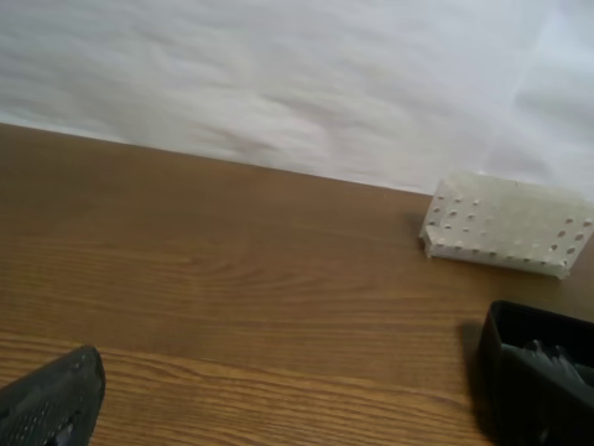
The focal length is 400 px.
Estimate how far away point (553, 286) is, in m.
0.47
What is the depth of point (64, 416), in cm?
8.4
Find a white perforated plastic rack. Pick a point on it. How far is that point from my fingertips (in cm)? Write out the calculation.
Where the fingertips would meet: at (296, 372), depth ≈ 9.6 cm
White perforated plastic rack: at (506, 223), depth ≈ 46.2 cm
Ahead = object depth − fingertip depth = 46.2 − 9.6 = 36.6 cm
Right of the fingertips ≈ 24.4 cm
Down from the fingertips ≈ -3.6 cm
Straight-line distance = √(ahead² + right² + down²) = √(36.6² + 24.4² + (-3.6)²) = 44.1 cm
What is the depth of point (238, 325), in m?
0.34
